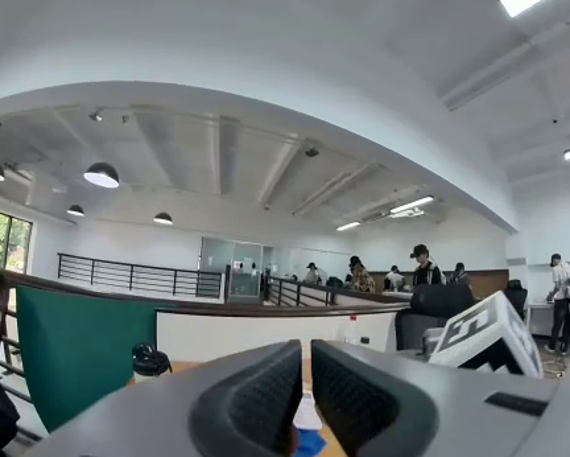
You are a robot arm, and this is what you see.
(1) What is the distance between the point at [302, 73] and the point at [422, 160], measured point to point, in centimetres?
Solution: Around 123.4 centimetres.
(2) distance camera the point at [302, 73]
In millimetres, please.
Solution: It's about 1283 millimetres away.
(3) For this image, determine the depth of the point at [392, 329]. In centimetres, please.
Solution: Roughly 98.3 centimetres.
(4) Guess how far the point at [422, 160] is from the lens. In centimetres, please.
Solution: It's 149.8 centimetres away.
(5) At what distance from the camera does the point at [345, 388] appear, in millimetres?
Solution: It's 69 millimetres away.
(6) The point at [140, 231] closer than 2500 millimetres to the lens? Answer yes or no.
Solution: No.
